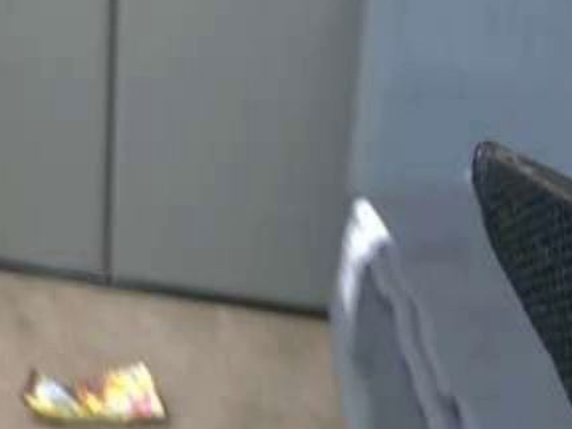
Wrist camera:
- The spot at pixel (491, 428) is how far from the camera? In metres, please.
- Its depth is about 0.459 m.
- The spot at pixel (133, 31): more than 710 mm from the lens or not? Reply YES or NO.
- YES
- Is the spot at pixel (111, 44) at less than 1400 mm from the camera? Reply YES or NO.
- YES
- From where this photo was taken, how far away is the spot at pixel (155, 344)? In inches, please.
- 40.9 in, roughly.
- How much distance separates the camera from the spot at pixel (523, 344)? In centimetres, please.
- Roughly 55.6 cm from the viewpoint.
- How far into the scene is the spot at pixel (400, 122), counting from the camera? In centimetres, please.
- Its depth is about 89.6 cm.
